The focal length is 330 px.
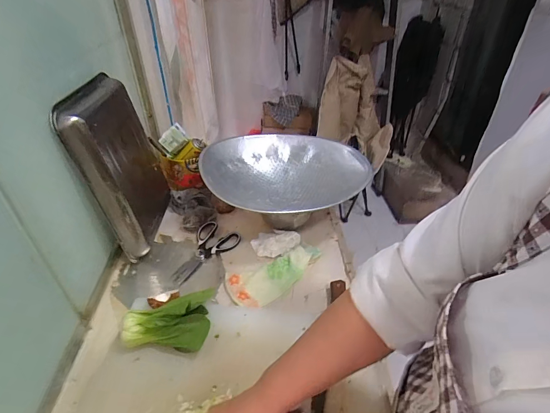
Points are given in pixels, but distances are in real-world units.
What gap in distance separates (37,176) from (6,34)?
0.206m

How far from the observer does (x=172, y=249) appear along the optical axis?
0.776 m

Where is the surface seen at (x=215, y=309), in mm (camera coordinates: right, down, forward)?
(-112, 194, 621)

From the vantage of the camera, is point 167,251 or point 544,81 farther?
point 544,81

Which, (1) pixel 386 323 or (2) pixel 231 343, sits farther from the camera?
(2) pixel 231 343

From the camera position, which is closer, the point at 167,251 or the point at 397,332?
the point at 397,332

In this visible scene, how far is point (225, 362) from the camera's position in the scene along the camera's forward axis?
0.534 metres

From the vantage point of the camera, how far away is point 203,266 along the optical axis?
28.94 inches

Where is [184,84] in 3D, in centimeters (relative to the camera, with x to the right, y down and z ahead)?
(-37.0, -50.2, 135.1)

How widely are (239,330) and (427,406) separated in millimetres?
370

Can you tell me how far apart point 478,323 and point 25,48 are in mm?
680

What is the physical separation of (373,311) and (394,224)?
1.759 meters

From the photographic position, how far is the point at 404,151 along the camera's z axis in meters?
2.167

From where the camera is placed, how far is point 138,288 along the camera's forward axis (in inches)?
28.31

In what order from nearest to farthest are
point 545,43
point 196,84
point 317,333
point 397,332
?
point 397,332 → point 317,333 → point 545,43 → point 196,84

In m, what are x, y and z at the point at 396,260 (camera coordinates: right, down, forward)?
(0.133, 0.059, 0.361)

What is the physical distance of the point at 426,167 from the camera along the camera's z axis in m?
2.137

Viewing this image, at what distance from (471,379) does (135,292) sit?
654 mm

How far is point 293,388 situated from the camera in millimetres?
354

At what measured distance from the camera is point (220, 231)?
2.726 feet

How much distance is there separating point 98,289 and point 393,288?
564 mm

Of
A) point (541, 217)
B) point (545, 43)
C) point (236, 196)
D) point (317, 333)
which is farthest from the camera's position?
point (545, 43)

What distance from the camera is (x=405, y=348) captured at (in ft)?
1.125
